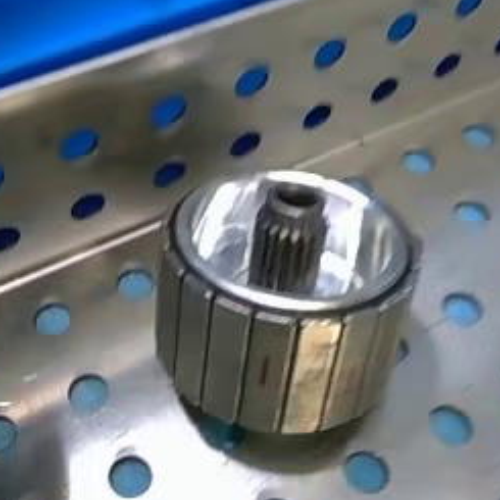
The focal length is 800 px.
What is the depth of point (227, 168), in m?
0.141
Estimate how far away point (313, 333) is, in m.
0.099
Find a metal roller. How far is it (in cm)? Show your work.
Pixel: (286, 264)
Edge pixels: (163, 271), (398, 332)
Size in pixels = √((398 - 163)² + (332 - 271)²) = 243 px
Physical size ≈ 3.2 cm
Distance = focal length · physical size / size in pixels = 800 · 3.2 / 243 = 10.5 cm
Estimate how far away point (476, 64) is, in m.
0.156
